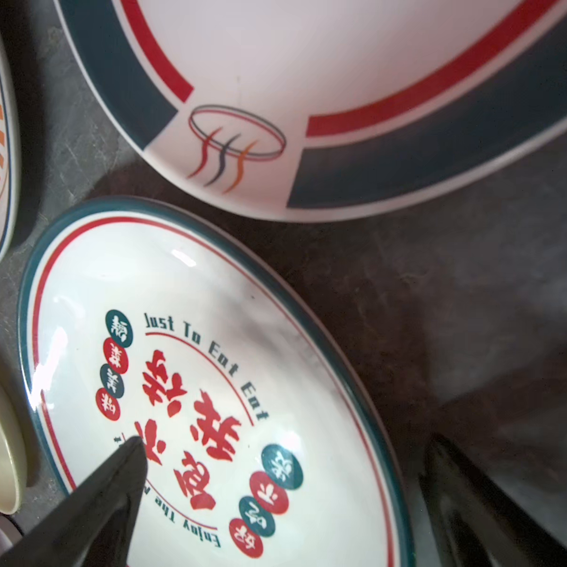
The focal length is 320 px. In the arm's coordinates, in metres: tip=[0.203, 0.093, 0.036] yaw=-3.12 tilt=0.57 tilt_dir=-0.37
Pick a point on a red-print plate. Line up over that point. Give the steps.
Red-print plate: at (206, 373)
Spot straight below the gripper: (298, 427)
Error right in the image ≈ -0.041 m
Error up in the image ≈ 0.007 m
Image right, in the arm's axes = (cos(yaw), sin(yaw)) = (cos(-3.12), sin(-3.12)) = (-1.000, -0.022)
Image up, in the arm's axes = (-sin(yaw), cos(yaw)) = (0.022, -1.000)
Move = error right × image right + error up × image up = -0.041 × (-1.000, -0.022) + 0.007 × (0.022, -1.000) = (0.041, -0.006) m
New position = tip + move = (0.203, 0.093) + (0.041, -0.006) = (0.244, 0.087) m
Length of the move = √(0.041² + (-0.006)²) = 0.041 m
Lined up to begin with (within 0.02 m)? 0.041 ≥ 0.02, so no
